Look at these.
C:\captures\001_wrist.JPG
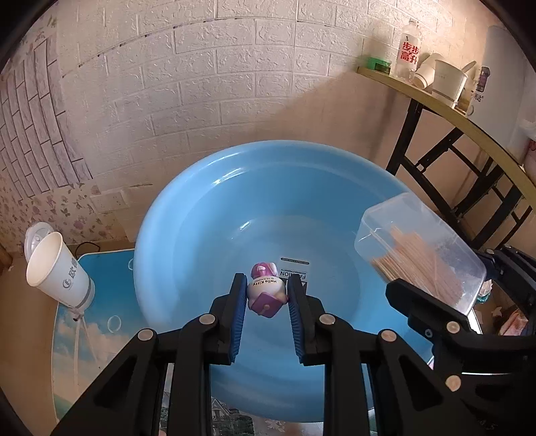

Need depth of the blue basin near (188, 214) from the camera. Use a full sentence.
The camera's distance to the blue basin near (188, 214) comes out to 17.6 centimeters.
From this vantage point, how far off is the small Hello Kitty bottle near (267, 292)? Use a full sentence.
The small Hello Kitty bottle near (267, 292) appears at a camera distance of 10.6 centimeters.
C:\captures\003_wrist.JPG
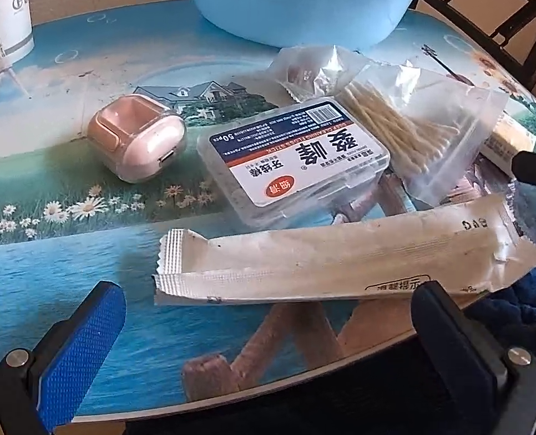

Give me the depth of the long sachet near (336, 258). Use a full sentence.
From where the picture was taken, the long sachet near (336, 258) is about 13.0 centimeters away.
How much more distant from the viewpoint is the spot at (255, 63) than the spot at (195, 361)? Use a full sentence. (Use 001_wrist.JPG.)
The difference in camera distance, the spot at (255, 63) minus the spot at (195, 361), is 34.2 centimeters.
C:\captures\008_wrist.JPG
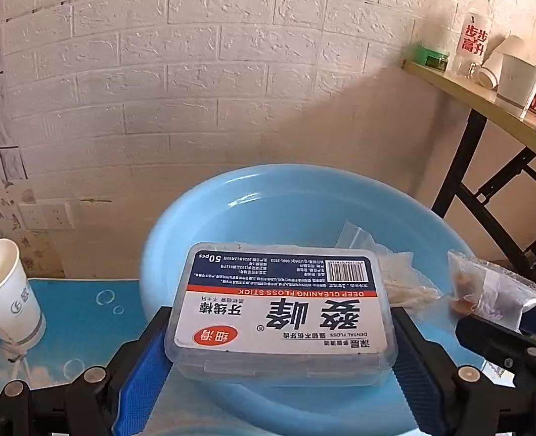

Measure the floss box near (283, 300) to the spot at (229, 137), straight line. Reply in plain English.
Straight-line distance, the floss box near (283, 300) to the spot at (229, 137): 58.5 centimeters.
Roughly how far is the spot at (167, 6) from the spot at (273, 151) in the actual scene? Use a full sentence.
The spot at (273, 151) lies at a distance from the spot at (167, 6) of about 38.6 centimeters.
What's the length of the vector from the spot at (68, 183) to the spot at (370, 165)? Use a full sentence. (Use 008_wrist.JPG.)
The real-world distance between the spot at (68, 183) and the spot at (370, 165) is approximately 74.7 centimeters.
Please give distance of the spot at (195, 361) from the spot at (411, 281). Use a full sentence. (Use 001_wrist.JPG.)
The straight-line distance between the spot at (195, 361) and the spot at (411, 281) is 11.1 centimeters.
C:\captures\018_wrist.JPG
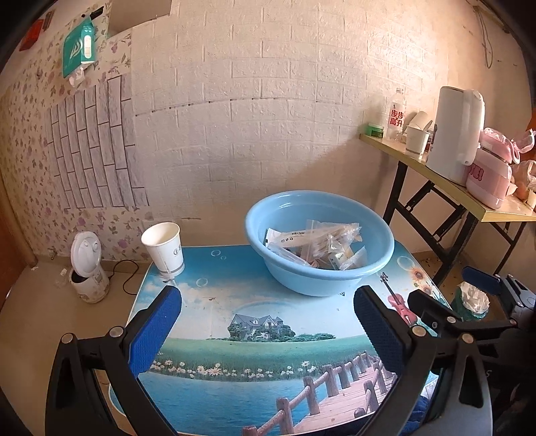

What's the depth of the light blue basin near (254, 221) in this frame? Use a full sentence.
The scene depth at the light blue basin near (254, 221) is 35.1 centimeters.
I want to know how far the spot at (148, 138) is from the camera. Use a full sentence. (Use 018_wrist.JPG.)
Looking through the camera, the spot at (148, 138) is about 64.7 centimeters away.
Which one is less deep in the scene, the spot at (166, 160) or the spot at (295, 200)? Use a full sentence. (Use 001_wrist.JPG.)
Weighing the spot at (166, 160) against the spot at (295, 200) for camera distance, the nearer is the spot at (295, 200).
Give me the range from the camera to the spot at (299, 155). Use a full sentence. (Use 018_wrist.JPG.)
The camera sees the spot at (299, 155) at a depth of 74.1 centimeters.
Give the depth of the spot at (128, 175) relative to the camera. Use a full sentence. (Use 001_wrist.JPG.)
The spot at (128, 175) lies at roughly 56.6 centimeters from the camera.
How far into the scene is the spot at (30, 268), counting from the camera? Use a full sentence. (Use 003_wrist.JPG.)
The camera is separated from the spot at (30, 268) by 12.3 centimeters.
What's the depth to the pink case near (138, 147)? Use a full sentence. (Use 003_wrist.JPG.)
The scene depth at the pink case near (138, 147) is 13.7 centimeters.
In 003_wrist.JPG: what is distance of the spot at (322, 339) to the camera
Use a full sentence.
The range from the camera to the spot at (322, 339) is 12.4 centimeters.
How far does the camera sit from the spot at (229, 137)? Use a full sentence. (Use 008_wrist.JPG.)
The spot at (229, 137) lies at roughly 64.9 centimeters from the camera.
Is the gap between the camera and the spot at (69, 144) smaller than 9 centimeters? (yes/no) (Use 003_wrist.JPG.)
No
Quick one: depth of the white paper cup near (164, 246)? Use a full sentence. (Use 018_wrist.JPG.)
The white paper cup near (164, 246) lies at roughly 30.9 centimeters from the camera.
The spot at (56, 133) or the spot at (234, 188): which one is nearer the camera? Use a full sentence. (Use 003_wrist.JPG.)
Between the spot at (56, 133) and the spot at (234, 188), the one closer to the camera is the spot at (234, 188).
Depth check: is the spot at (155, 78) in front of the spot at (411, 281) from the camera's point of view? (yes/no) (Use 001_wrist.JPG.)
No
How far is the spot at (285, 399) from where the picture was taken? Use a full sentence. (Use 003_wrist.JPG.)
From where the picture was taken, the spot at (285, 399) is about 11.1 centimeters away.
